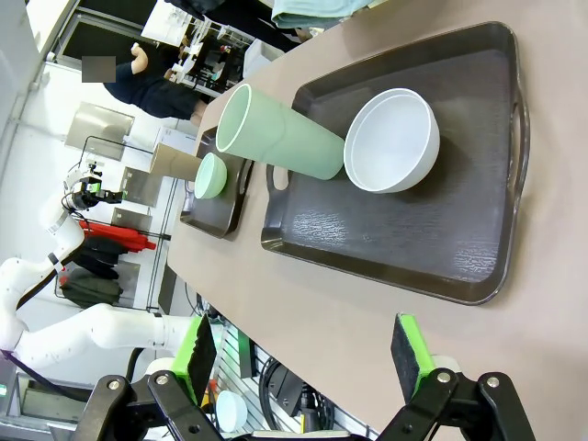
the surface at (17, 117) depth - 275.0 centimetres
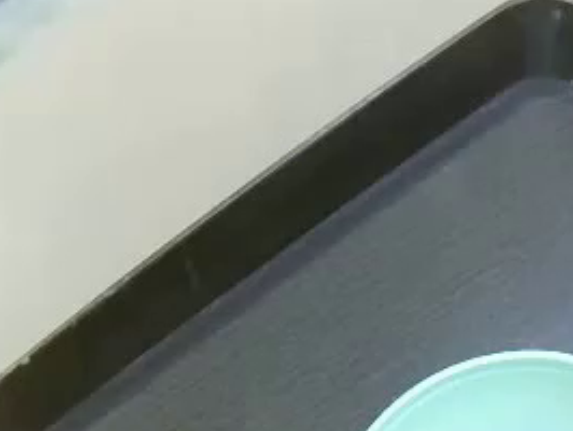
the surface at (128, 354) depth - 29.2 centimetres
